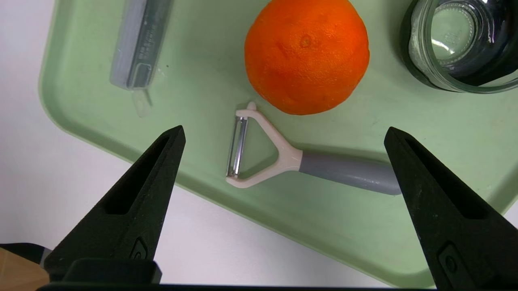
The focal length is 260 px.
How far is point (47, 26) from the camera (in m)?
0.214
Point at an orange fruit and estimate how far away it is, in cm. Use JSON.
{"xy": [306, 43], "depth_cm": 12.8}
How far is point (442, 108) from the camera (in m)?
0.198
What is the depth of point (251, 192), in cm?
23.1
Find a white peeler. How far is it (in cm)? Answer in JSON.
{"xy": [362, 173], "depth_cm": 19.7}
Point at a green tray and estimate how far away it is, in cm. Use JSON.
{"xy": [346, 220], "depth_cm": 22.9}
